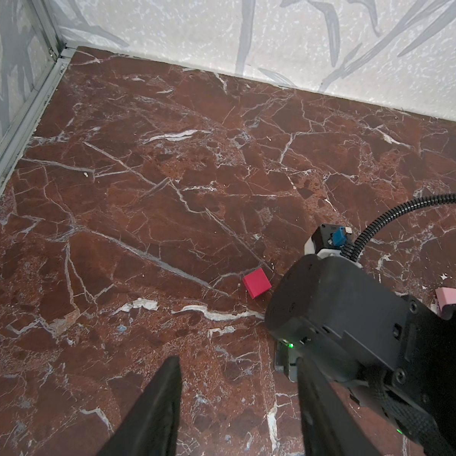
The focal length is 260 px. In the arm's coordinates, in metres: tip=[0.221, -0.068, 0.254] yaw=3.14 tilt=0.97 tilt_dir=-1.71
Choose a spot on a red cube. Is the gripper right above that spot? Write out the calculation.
Red cube: pixel (257, 284)
Where the gripper would land: (200, 374)
Offset right in the picture ≈ 0.072 m
Offset up in the picture ≈ 0.104 m
Picture right, in the arm's axes = (cos(yaw), sin(yaw)) = (cos(3.14), sin(3.14)) = (-1.000, 0.002)
Picture up, in the arm's axes = (-sin(yaw), cos(yaw)) = (-0.002, -1.000)
Move = offset right · picture right + offset up · picture up = 0.072 · (-1.000, 0.002) + 0.104 · (-0.002, -1.000) = (-0.072, -0.104) m
New position = tip + move = (0.221, -0.068) + (-0.072, -0.104) = (0.149, -0.172) m
Length of the move = √((-0.072)² + (-0.104)²) = 0.126 m
Lined up (within 0.02 m)? 0.126 ≥ 0.02, so no
